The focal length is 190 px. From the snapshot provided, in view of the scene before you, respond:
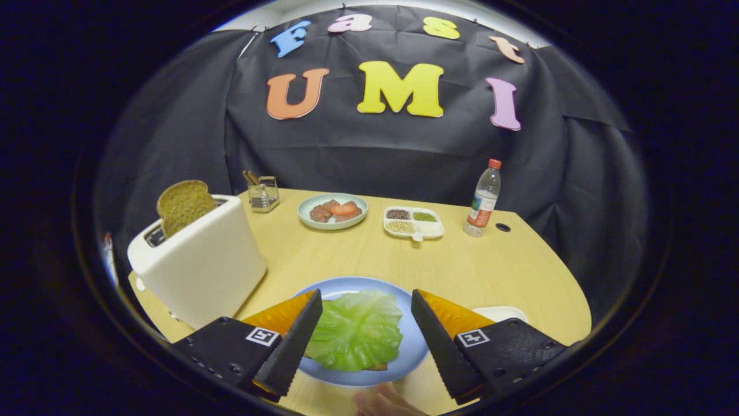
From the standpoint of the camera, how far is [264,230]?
43.4 cm

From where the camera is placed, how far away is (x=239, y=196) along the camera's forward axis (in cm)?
66.7

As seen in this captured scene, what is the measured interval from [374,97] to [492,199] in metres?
0.624

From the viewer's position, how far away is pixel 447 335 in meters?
0.072

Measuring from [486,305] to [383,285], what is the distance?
0.636ft

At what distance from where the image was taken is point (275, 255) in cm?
34.5

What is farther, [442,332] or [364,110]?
[364,110]

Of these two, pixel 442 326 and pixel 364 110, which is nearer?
pixel 442 326

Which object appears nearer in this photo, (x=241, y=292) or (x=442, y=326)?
(x=442, y=326)

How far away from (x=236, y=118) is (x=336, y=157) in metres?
0.642

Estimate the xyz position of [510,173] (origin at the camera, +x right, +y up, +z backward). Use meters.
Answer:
(0.631, 0.210, -0.678)

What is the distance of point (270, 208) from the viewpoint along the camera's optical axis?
0.536 m

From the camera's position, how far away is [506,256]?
378mm

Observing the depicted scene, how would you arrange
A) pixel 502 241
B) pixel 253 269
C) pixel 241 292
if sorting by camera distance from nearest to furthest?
pixel 241 292
pixel 253 269
pixel 502 241

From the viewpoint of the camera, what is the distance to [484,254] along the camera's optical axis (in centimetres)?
39.3

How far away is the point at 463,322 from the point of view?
84 mm

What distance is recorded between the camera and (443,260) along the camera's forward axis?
0.373 m

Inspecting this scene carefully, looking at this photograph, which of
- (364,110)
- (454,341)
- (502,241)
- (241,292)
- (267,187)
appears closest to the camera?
(454,341)

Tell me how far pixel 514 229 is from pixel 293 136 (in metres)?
0.978

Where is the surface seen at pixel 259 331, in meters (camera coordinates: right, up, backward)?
(-0.059, -0.070, -0.061)

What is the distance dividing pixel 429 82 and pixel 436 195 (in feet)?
1.905

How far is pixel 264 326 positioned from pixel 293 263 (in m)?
0.280

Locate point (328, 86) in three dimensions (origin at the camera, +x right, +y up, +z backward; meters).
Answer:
(-0.202, 0.625, -0.603)
